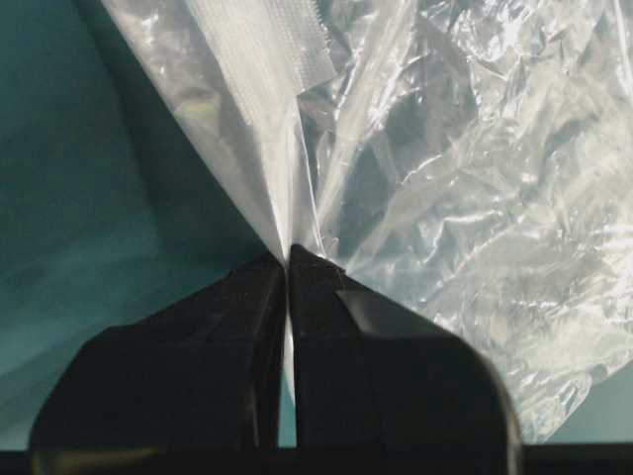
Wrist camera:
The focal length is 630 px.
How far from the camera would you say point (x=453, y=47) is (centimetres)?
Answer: 19.0 cm.
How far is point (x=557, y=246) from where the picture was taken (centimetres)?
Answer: 22.6 cm.
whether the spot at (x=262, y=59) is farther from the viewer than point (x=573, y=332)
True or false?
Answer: False.
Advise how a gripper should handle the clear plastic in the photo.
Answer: Pinch it firmly along an edge or fold and lift slowly, since the thin film is floppy and may slip or tear.
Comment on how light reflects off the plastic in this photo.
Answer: The wrinkled plastic catches the light in many bright, shiny glints.
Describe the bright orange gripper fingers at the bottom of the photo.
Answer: The gripper fingers at the bottom are black, not orange.
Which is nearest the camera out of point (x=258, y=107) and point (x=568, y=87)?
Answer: Point (x=258, y=107).
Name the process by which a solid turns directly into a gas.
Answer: Sublimation
